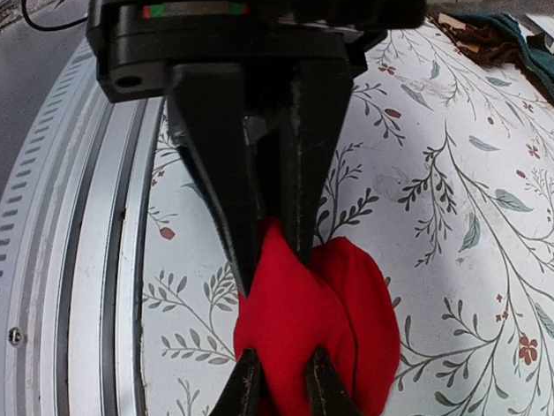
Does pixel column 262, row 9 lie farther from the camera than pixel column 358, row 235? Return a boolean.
false
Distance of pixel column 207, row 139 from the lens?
Estimated at 75 millimeters.
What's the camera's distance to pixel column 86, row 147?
Around 175 millimeters.
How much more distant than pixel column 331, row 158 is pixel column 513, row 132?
Looks like 82 millimeters.
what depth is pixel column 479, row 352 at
I'd say 106 millimeters.
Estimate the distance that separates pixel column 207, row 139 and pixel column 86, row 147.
Around 153 millimeters.
